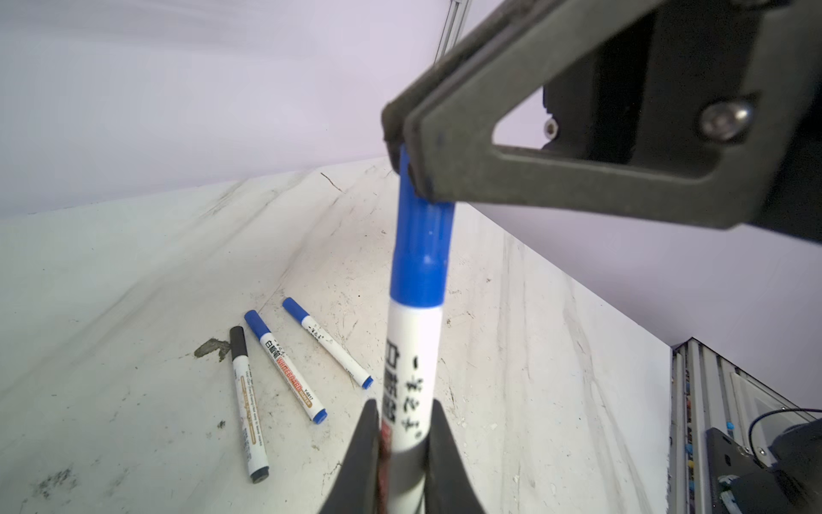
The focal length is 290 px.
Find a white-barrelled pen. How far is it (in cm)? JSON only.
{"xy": [414, 356], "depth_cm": 6.6}
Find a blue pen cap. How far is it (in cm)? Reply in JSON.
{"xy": [422, 249], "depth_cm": 6.5}
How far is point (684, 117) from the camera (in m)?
0.063
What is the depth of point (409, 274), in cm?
6.6
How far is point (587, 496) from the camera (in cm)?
29.7
